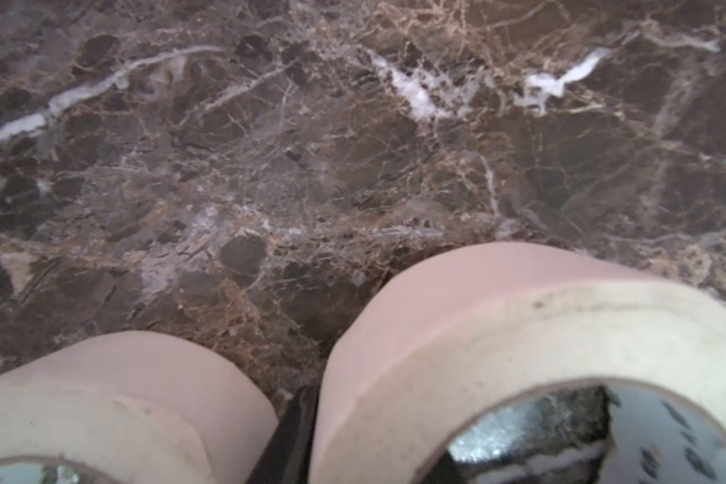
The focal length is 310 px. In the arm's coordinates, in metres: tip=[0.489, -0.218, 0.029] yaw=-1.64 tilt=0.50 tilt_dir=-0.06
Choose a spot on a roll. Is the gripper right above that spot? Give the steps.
Roll: at (616, 325)
Spot straight below the gripper: (358, 402)
Gap right in the picture ≈ 0.053 m
Gap up in the picture ≈ 0.030 m
Picture right, in the arm's axes = (cos(yaw), sin(yaw)) = (cos(-1.64), sin(-1.64)) = (-0.069, -0.998)
Picture up, in the arm's axes = (-sin(yaw), cos(yaw)) = (0.998, -0.069)
Move = gap right × picture right + gap up × picture up = 0.053 × (-0.069, -0.998) + 0.030 × (0.998, -0.069) = (0.026, -0.055) m
Target = tip + move = (0.489, -0.218) + (0.026, -0.055) = (0.515, -0.273) m
Length of the move = √(0.026² + (-0.055)²) = 0.061 m
Lined up (within 0.02 m)? 0.061 ≥ 0.02, so no
